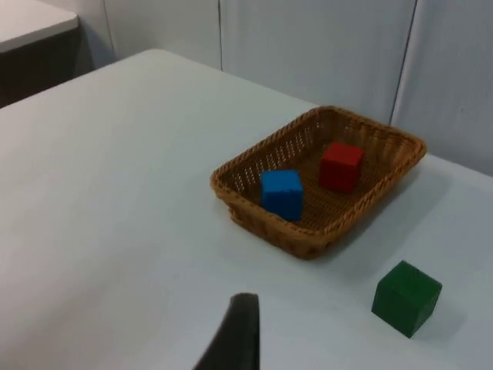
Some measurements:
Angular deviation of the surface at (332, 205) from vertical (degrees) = 90
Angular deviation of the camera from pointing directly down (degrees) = 53
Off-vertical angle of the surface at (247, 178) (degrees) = 17
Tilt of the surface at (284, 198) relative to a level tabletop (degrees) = 90
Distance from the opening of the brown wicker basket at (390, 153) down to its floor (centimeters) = 5.6
